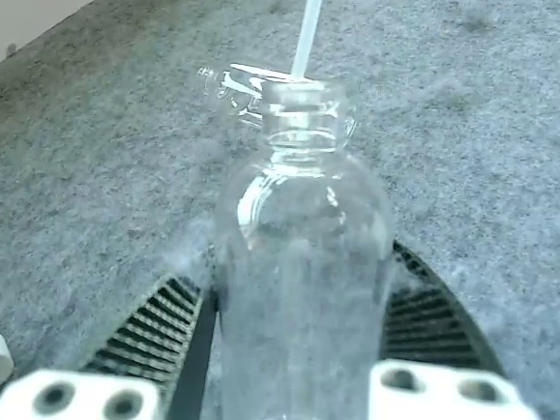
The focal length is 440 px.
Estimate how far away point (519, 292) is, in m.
0.184
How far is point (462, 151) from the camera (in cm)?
23.9
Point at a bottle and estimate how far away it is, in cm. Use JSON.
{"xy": [273, 311], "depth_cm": 10.8}
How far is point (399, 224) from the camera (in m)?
0.217
